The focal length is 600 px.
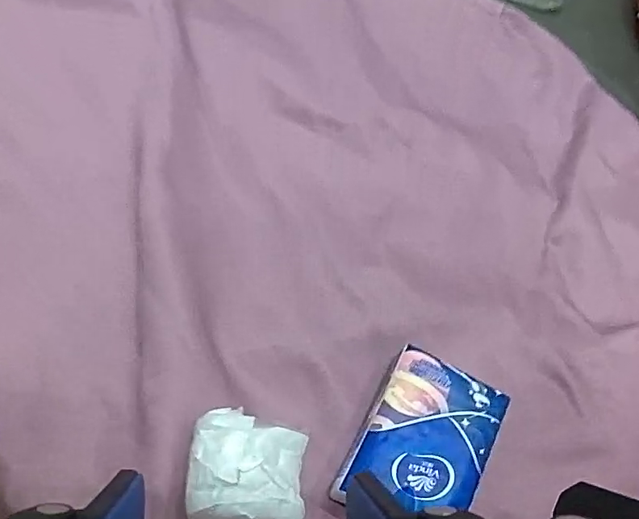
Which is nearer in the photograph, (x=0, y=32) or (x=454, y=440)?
(x=454, y=440)

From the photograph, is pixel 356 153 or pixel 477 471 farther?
pixel 356 153

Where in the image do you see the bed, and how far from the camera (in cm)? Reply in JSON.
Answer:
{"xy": [255, 166], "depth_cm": 28.0}

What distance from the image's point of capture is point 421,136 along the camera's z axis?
0.32 m

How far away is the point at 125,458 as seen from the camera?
19.9 cm

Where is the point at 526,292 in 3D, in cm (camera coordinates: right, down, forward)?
(10.4, 1.5, 29.1)

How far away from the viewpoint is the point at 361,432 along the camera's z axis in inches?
8.72

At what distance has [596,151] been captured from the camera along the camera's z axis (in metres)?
0.36

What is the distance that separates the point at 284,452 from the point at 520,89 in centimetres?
28.4

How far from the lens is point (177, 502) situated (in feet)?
0.64

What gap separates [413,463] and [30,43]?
0.28 metres

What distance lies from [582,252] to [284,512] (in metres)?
0.23

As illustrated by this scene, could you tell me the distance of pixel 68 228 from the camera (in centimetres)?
24.1

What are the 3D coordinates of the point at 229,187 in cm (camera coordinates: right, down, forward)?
(-4.0, -3.3, 27.1)

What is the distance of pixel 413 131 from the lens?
321 millimetres

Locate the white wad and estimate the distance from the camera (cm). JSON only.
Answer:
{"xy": [247, 486], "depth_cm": 18.3}

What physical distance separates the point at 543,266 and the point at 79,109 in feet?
0.81

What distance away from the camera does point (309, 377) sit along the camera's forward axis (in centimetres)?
23.6

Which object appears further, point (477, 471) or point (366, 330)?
point (366, 330)
